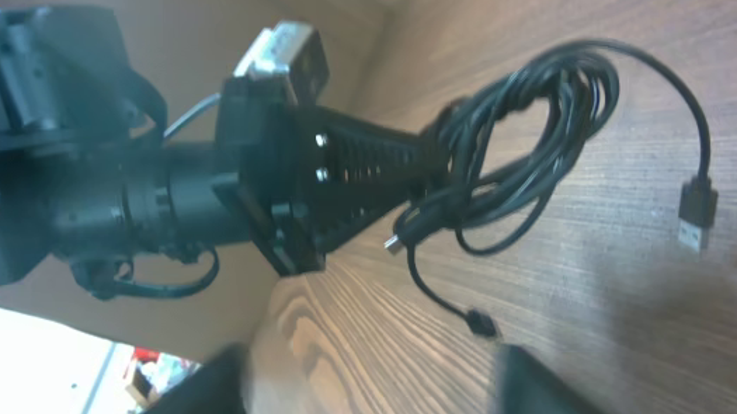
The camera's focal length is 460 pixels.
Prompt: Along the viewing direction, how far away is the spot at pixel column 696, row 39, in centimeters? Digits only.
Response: 26.2

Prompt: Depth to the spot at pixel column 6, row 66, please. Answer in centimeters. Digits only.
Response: 19.9

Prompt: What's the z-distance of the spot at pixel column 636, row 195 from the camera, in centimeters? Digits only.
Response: 26.0

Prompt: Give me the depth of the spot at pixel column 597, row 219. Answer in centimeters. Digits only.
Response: 27.9

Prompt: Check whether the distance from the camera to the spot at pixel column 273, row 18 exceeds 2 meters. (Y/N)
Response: N

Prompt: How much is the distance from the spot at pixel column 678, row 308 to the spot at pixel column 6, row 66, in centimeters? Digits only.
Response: 32.9

